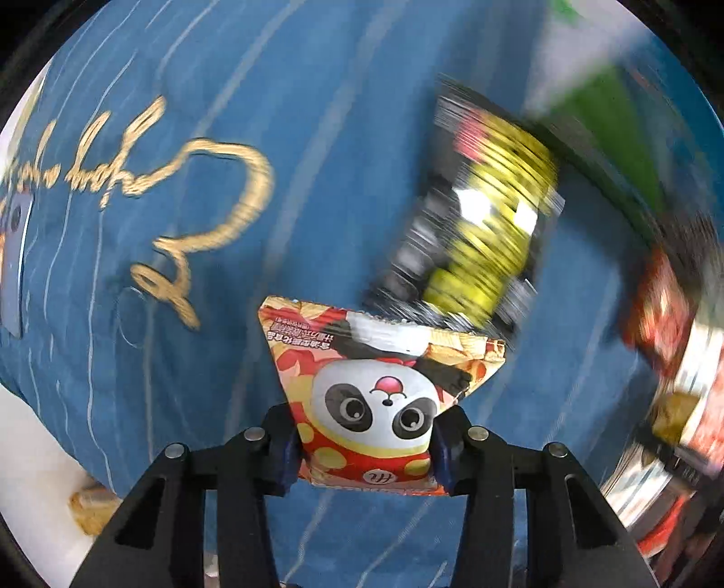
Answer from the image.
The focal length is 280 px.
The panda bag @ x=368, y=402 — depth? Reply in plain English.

Around 7.7 centimeters.

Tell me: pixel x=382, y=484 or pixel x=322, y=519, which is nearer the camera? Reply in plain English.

pixel x=382, y=484

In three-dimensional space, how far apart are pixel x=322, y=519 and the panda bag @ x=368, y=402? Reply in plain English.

Roughly 18.0 centimeters in a straight line.

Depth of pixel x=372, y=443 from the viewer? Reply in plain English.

7.6 centimeters or so.

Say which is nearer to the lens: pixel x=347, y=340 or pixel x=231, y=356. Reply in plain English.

pixel x=347, y=340

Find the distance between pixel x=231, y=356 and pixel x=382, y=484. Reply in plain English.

Estimated: 12.2 centimeters.

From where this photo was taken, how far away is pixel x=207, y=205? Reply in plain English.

14.8 centimeters from the camera.

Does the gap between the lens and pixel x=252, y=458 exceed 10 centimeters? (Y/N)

N

